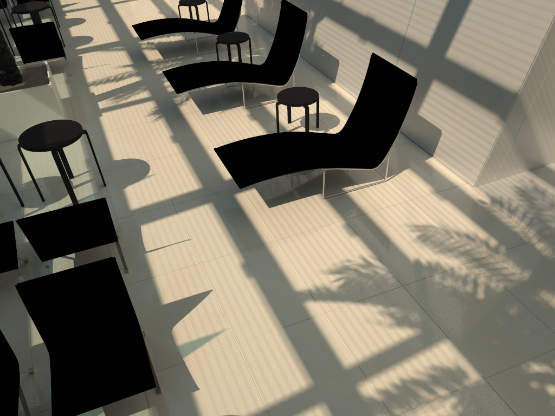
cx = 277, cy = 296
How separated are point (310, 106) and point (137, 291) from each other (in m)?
4.27

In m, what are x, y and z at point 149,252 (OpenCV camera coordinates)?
(-1.33, -0.45, 4.91)

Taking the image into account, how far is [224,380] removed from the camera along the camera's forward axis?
3.76 m

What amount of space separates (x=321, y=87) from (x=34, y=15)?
6.20m

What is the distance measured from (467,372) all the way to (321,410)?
1207mm

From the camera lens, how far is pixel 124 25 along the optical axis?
1044cm

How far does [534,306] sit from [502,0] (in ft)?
10.3

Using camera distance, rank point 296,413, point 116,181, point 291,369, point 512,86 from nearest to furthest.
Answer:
point 296,413 < point 291,369 < point 512,86 < point 116,181

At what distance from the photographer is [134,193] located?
5.71m

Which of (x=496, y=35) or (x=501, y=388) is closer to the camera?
(x=501, y=388)

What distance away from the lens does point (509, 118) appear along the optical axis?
196 inches

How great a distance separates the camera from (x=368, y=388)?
3648 millimetres

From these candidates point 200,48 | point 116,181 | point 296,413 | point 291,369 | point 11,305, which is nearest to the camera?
point 296,413

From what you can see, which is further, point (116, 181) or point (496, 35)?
point (116, 181)

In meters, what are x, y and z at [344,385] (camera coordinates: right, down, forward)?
(0.52, 0.70, 3.68)

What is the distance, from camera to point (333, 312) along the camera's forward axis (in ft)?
13.8

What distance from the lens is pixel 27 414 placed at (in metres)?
3.49

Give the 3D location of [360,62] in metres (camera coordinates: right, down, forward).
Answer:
(1.24, -3.48, 7.05)

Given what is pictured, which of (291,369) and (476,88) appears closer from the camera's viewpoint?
(291,369)

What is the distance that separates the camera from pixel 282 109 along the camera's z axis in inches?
281

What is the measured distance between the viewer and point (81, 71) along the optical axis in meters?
8.61

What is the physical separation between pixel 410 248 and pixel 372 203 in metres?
0.85

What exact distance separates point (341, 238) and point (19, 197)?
12.4 feet
